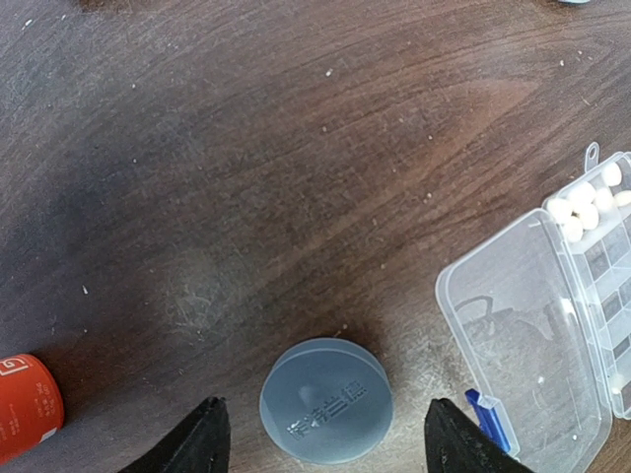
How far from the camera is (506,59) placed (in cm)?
13.3

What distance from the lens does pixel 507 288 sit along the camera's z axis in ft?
0.424

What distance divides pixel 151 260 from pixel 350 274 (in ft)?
0.295

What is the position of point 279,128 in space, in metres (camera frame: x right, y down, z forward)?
(-0.019, -0.051, 0.137)

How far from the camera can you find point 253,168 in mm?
137

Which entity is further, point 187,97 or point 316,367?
point 187,97

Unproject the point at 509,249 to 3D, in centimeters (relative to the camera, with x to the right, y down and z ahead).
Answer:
(8.1, 0.1, 13.0)

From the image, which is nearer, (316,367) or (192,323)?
(316,367)

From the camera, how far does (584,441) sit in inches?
4.85

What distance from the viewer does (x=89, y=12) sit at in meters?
0.148

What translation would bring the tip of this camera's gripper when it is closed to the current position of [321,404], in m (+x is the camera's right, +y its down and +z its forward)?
(-0.002, 0.006, 0.020)

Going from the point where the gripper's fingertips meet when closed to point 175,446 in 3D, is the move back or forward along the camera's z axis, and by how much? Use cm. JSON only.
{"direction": "back", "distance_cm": 3.0}

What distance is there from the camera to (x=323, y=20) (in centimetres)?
13.8

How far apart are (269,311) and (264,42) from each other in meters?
0.126

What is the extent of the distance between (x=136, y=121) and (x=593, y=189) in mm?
224

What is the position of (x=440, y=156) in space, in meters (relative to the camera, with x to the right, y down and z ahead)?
(0.050, -0.039, 0.133)

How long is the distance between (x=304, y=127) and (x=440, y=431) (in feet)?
0.412

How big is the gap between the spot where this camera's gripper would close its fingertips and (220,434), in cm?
3.5

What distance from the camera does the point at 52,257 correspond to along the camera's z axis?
14.2cm

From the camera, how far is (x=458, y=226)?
0.132m

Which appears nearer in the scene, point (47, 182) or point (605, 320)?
point (605, 320)

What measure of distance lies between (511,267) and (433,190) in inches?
1.92

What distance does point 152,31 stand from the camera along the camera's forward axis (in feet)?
0.470

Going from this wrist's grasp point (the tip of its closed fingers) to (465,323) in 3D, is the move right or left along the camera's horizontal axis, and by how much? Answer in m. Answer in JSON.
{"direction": "right", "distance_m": 0.059}

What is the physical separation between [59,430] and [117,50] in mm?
231
